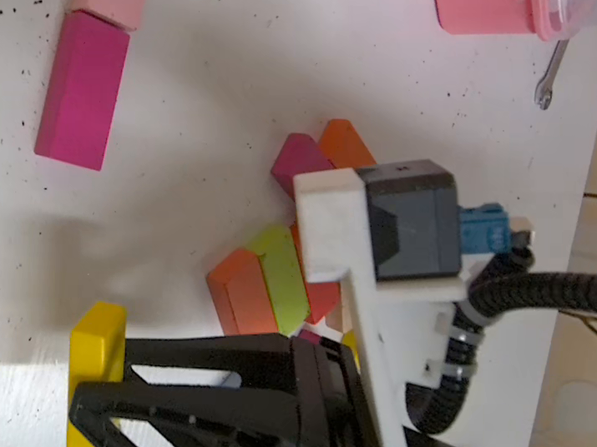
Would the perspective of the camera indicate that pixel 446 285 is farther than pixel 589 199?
No

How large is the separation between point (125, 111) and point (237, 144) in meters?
0.08

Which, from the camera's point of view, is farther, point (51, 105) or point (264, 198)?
point (264, 198)

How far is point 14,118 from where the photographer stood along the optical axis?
213 millimetres

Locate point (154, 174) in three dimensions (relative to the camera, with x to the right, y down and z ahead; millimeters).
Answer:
(-73, -23, 279)

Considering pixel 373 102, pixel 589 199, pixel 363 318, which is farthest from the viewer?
pixel 589 199

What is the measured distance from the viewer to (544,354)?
0.78 metres

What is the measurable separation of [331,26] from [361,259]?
21.4 centimetres

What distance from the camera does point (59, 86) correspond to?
0.717 feet

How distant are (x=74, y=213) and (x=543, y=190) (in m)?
0.56

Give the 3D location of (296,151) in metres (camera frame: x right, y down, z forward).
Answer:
(-0.004, -0.041, 0.355)

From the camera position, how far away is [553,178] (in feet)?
2.33

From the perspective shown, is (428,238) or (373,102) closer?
(428,238)

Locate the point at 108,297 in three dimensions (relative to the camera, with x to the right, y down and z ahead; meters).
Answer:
(-0.094, 0.036, 0.269)

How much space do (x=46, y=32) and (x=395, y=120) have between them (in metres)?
0.29

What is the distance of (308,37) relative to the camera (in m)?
0.36

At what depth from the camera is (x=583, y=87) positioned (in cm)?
73.5

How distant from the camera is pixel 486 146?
0.57 metres

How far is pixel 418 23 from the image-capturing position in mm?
453

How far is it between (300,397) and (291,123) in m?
0.19

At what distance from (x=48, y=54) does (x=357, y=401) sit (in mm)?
177

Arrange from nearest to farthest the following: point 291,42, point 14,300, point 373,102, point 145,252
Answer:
point 14,300
point 145,252
point 291,42
point 373,102

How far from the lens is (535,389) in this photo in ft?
2.56
